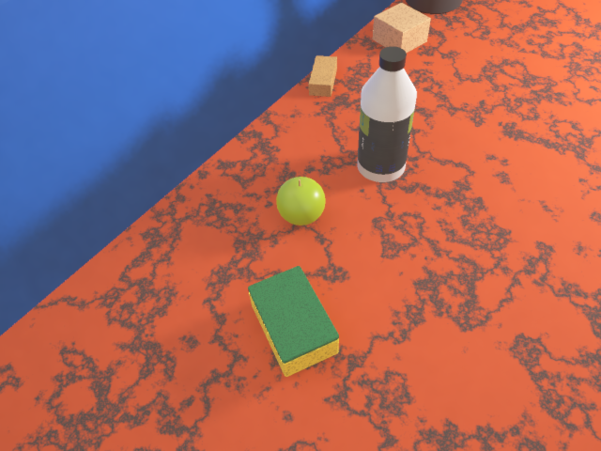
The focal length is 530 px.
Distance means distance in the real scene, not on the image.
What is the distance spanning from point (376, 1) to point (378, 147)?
0.927 meters

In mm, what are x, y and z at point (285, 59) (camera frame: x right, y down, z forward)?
(-34, -382, 1210)

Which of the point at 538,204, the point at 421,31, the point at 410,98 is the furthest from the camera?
the point at 421,31

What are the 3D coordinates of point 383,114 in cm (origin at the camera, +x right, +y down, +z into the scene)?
(9.8, -13.1, 61.9)

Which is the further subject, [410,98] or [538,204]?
[538,204]

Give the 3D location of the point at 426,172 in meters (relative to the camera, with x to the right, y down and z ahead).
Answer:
(0.172, -0.072, 0.717)

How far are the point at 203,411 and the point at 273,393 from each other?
7.2cm

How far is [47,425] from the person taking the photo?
20.71 inches

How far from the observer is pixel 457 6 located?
3.153 feet

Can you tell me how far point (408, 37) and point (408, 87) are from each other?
29.7 centimetres

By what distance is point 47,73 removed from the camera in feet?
2.454

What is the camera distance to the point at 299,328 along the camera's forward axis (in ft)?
1.758

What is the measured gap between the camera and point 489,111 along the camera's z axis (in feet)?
2.590

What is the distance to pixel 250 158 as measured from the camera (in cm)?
74.9

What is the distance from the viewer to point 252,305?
1.951 ft

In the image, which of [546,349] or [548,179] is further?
[548,179]

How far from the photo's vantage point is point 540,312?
0.579 m

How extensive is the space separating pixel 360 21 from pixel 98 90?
2.692 ft

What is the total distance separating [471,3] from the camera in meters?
0.979

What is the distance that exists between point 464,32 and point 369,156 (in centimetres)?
39.8

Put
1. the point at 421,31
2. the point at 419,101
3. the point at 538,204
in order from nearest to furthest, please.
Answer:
the point at 538,204 → the point at 419,101 → the point at 421,31

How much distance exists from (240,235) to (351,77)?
35.5 centimetres

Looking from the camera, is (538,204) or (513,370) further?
(538,204)
